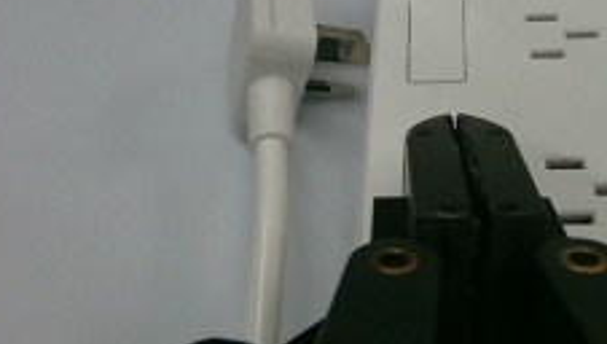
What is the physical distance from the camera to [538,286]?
0.220 ft

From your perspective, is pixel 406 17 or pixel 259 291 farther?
pixel 406 17

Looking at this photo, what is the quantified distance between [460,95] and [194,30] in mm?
101

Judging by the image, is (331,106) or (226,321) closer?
(226,321)

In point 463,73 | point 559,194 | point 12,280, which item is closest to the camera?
point 559,194

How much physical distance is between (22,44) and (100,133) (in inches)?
2.16

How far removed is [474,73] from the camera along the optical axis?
0.131m

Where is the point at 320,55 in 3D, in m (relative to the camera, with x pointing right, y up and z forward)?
(0.005, 0.031, 0.154)

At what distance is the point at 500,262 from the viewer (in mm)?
72

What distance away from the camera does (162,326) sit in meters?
0.141

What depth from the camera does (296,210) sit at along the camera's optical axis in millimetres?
150

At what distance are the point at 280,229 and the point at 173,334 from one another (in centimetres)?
3.7

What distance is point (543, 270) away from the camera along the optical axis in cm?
6.5

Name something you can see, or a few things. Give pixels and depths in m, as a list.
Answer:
- white power strip [586,90]: 0.122 m

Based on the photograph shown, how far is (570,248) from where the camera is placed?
68 mm

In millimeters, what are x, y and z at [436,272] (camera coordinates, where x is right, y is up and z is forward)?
(15, -12, 66)

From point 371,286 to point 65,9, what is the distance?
0.186 metres

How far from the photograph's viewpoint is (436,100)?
12.9cm
